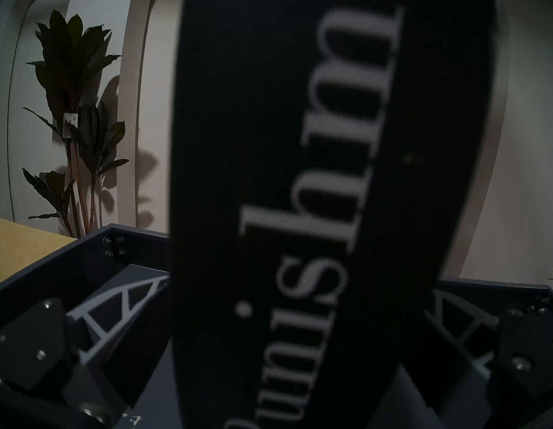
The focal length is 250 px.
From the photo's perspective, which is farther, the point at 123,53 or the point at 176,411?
the point at 123,53

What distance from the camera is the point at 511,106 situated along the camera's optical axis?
1.07 m

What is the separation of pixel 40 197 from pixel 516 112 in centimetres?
321.8

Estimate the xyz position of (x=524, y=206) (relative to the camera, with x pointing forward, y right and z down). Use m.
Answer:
(1.209, 1.481, -0.042)

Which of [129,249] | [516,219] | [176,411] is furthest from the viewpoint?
[516,219]

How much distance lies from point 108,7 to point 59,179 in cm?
96.9

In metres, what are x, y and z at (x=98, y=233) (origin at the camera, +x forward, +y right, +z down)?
(0.293, -0.226, 0.025)

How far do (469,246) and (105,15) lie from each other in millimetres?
2439

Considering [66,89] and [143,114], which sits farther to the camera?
[143,114]

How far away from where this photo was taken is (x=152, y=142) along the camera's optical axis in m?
1.46

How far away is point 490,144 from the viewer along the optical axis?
3.936ft

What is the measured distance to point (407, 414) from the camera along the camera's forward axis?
17.8cm

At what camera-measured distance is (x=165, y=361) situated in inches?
8.14

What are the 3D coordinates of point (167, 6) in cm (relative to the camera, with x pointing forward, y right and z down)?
(121.1, -63.8, -120.4)

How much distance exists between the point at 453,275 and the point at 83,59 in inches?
92.81

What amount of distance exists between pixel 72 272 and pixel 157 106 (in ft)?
4.67

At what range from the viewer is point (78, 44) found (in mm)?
897

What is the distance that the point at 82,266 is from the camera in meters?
0.27

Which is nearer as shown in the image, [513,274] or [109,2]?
[109,2]

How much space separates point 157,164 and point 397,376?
1.61 meters

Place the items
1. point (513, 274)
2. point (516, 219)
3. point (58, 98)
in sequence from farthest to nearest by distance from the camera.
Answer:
point (513, 274), point (516, 219), point (58, 98)

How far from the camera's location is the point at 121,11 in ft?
3.48

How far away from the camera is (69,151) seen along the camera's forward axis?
1.17 metres
